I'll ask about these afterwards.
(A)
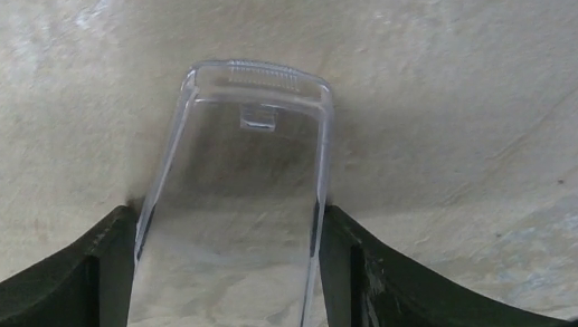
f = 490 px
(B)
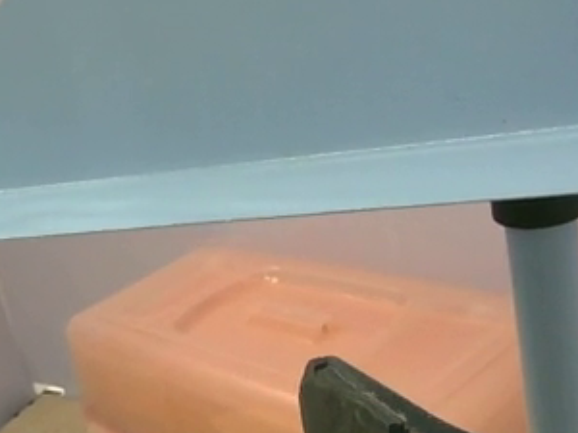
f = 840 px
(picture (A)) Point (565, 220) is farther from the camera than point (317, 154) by 25 millimetres.
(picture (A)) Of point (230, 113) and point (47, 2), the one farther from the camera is point (230, 113).
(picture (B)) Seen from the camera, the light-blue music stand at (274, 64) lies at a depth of 204 millimetres.
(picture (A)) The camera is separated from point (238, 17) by 112 millimetres.
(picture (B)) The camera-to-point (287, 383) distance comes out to 582 millimetres.
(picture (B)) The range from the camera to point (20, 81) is 218 millimetres.
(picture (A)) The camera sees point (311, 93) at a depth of 126 millimetres.
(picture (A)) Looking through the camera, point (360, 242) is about 111 millimetres away.
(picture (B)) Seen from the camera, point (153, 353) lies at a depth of 666 millimetres.
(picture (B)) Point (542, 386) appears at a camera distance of 264 millimetres.
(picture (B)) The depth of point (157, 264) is 919 millimetres.
